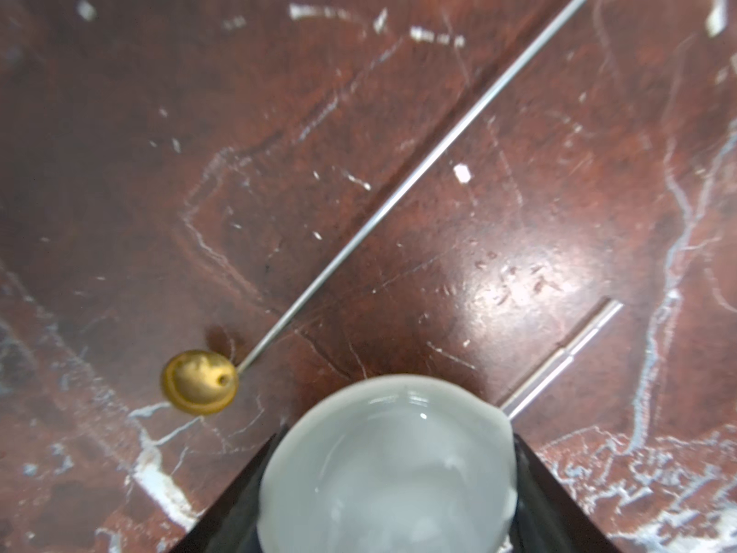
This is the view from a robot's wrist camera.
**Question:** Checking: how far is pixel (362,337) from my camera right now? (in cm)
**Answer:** 9.8 centimetres

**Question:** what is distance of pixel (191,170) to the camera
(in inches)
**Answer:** 3.4 inches

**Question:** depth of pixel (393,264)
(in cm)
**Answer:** 9.2 centimetres

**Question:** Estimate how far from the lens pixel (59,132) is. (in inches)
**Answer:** 3.4 inches

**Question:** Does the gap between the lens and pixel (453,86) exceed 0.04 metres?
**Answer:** yes

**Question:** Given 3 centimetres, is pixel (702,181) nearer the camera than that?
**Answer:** no

